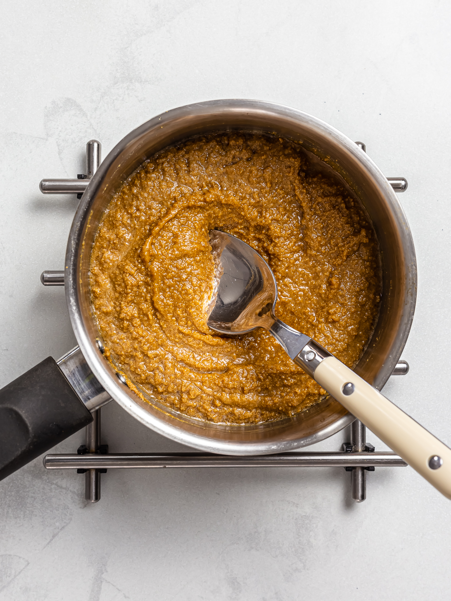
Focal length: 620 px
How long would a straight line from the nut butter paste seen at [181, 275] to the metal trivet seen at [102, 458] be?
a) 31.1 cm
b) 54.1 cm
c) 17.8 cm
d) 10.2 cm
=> d)
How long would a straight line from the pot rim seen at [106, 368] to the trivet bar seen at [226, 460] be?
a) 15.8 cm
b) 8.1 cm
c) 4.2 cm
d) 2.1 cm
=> b)
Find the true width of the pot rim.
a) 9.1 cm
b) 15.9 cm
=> b)
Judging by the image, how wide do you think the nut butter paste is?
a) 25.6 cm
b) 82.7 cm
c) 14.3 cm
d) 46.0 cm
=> c)
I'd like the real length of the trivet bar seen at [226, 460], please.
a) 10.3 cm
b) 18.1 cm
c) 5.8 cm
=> b)
